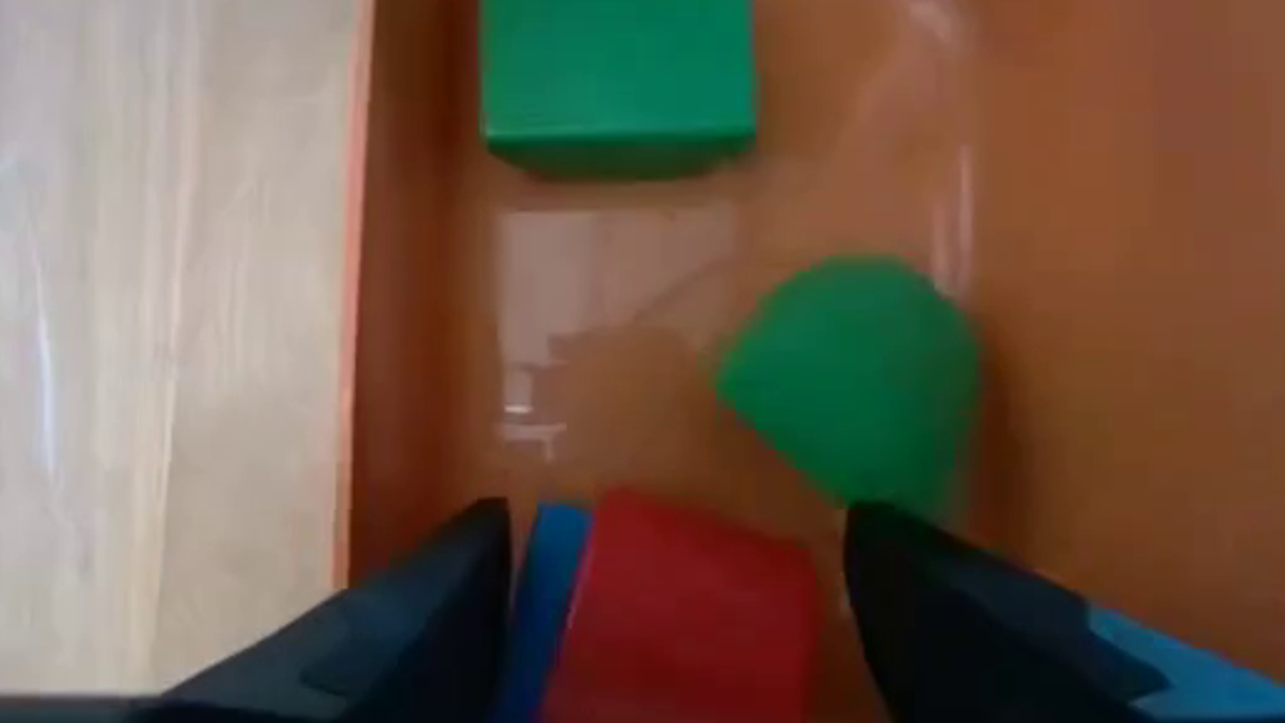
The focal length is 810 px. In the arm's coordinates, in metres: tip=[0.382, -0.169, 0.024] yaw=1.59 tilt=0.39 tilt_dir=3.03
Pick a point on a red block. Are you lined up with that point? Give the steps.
Red block: at (677, 657)
Going straight down, the gripper lands at: (677, 548)
Error right in the image ≈ -0.001 m
Error up in the image ≈ -0.011 m
Image right, in the arm's axes = (cos(yaw), sin(yaw)) = (cos(1.59), sin(1.59)) = (-0.019, 1.000)
Image up, in the arm's axes = (-sin(yaw), cos(yaw)) = (-1.000, -0.019)
Move = error right × image right + error up × image up = -0.001 × (-0.019, 1.000) + (-0.011) × (-1.000, -0.019) = (0.011, -0.001) m
Target = tip + move = (0.382, -0.169) + (0.011, -0.001) = (0.393, -0.170) m
Distance to move = √(0.011² + (-0.001)²) = 0.011 m
Lined up (within 0.02 m)? 0.011 < 0.02, so yes
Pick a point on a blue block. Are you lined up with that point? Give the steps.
Blue block: at (550, 624)
Going straight down, the gripper lands at: (677, 548)
Error right in the image ≈ -0.017 m
Error up in the image ≈ -0.009 m
Image right, in the arm's axes = (cos(yaw), sin(yaw)) = (cos(1.59), sin(1.59)) = (-0.019, 1.000)
Image up, in the arm's axes = (-sin(yaw), cos(yaw)) = (-1.000, -0.019)
Move = error right × image right + error up × image up = -0.017 × (-0.019, 1.000) + (-0.009) × (-1.000, -0.019) = (0.009, -0.017) m
Target = tip + move = (0.382, -0.169) + (0.009, -0.017) = (0.391, -0.186) m
Distance to move = √(0.009² + (-0.017)²) = 0.019 m
Lined up (within 0.02 m)? 0.019 < 0.02, so yes
